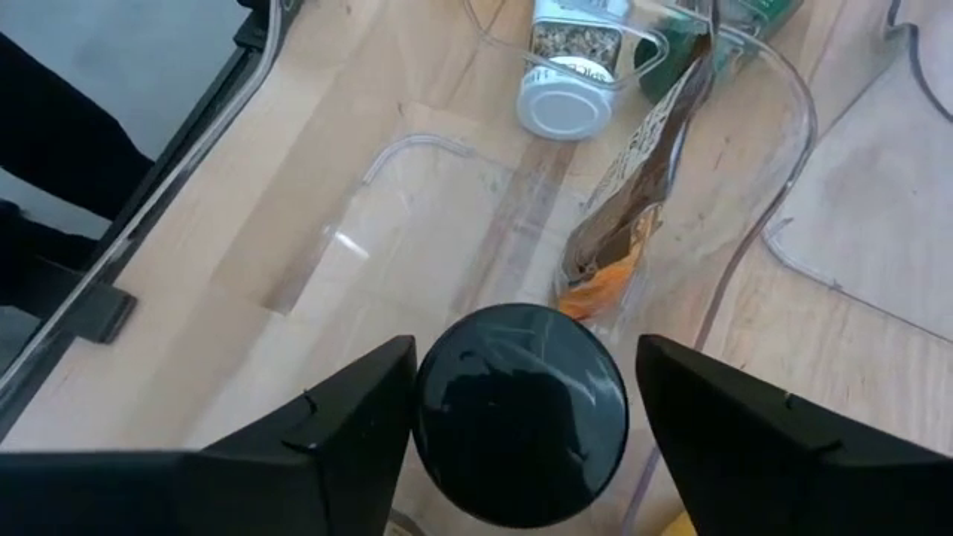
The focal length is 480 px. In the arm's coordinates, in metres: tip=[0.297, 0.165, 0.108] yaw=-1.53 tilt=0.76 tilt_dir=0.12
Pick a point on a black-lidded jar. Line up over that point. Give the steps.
Black-lidded jar: pixel (518, 413)
Going straight down, the gripper lands at: (525, 352)
Offset right in the image ≈ -0.003 m
Offset up in the image ≈ -0.015 m
Image right, in the arm's axes = (cos(yaw), sin(yaw)) = (cos(-1.53), sin(-1.53)) = (0.041, -0.999)
Image up, in the arm's axes = (-sin(yaw), cos(yaw)) = (0.999, 0.041)
Move = offset right × image right + offset up × image up = -0.003 × (0.041, -0.999) + (-0.015) × (0.999, 0.041) = (-0.015, 0.002) m
Goal = tip + move = (0.297, 0.165) + (-0.015, 0.002) = (0.282, 0.167) m
Distance to move = √((-0.015)² + 0.002²) = 0.015 m
Lined up before the move (within 0.02 m)? 0.015 < 0.02, so yes
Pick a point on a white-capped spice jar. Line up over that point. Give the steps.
White-capped spice jar: pixel (575, 63)
Going straight down, the gripper lands at: (525, 352)
Offset right in the image ≈ 0.028 m
Offset up in the image ≈ 0.144 m
Image right, in the arm's axes = (cos(yaw), sin(yaw)) = (cos(-1.53), sin(-1.53)) = (0.041, -0.999)
Image up, in the arm's axes = (-sin(yaw), cos(yaw)) = (0.999, 0.041)
Move = offset right × image right + offset up × image up = 0.028 × (0.041, -0.999) + 0.144 × (0.999, 0.041) = (0.145, -0.022) m
Goal = tip + move = (0.297, 0.165) + (0.145, -0.022) = (0.442, 0.143) m
Distance to move = √(0.145² + (-0.022)²) = 0.147 m
Lined up before the move (within 0.02 m)? 0.147 ≥ 0.02, so no
